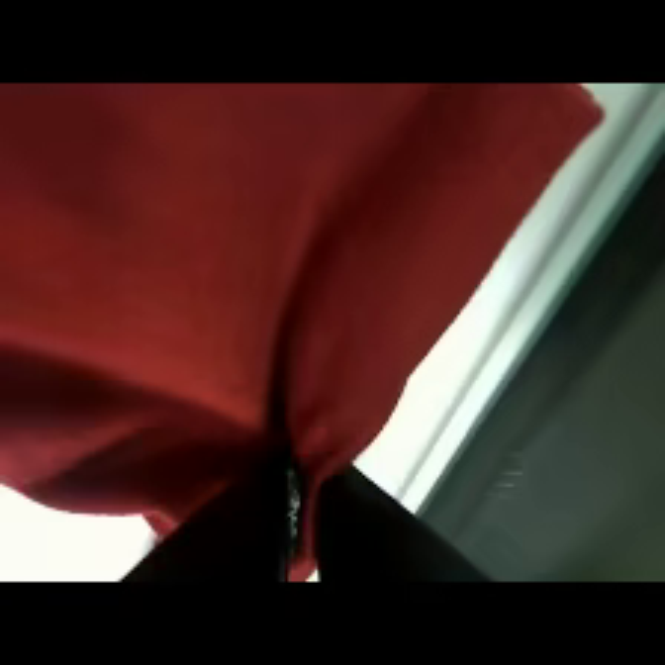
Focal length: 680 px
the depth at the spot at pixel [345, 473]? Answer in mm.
142 mm
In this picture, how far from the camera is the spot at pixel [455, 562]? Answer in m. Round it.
0.10 m
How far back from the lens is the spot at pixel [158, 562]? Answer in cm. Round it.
10 cm
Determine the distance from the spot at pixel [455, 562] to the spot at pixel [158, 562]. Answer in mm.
45 mm
